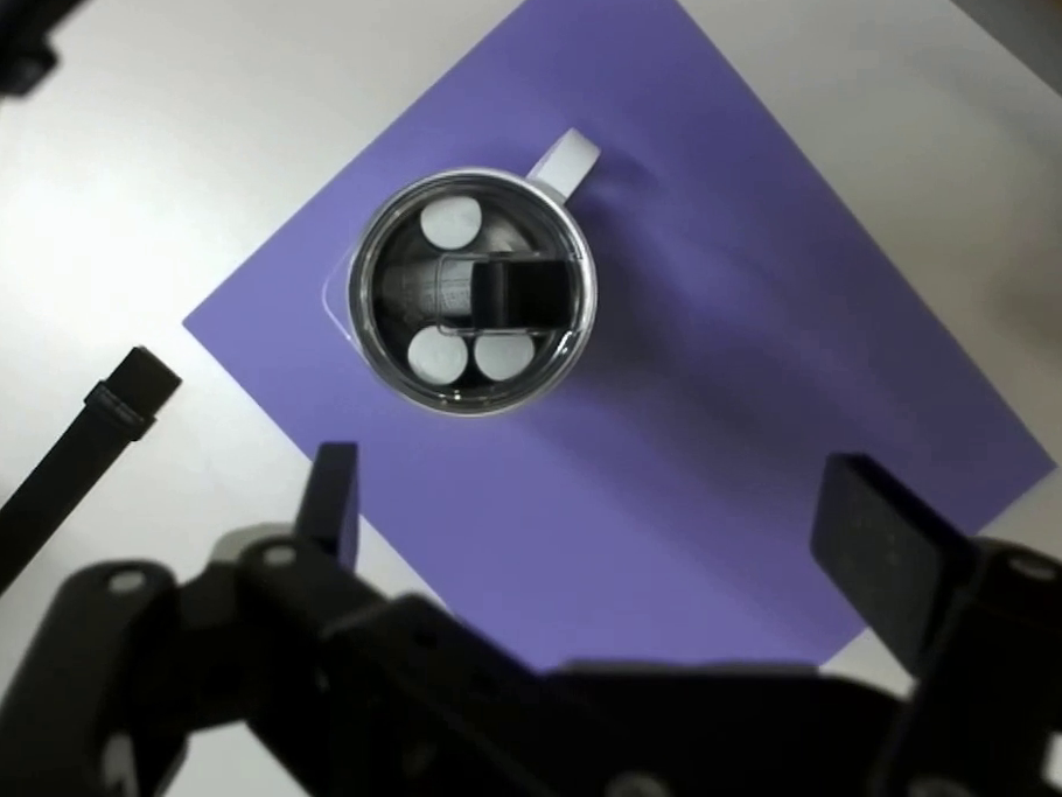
Comparing how far the cup at (409, 275) and the purple sheet at (595, 515) are from the camera, the farther is the purple sheet.
The real width of the cup at (409, 275) is roughly 8cm.
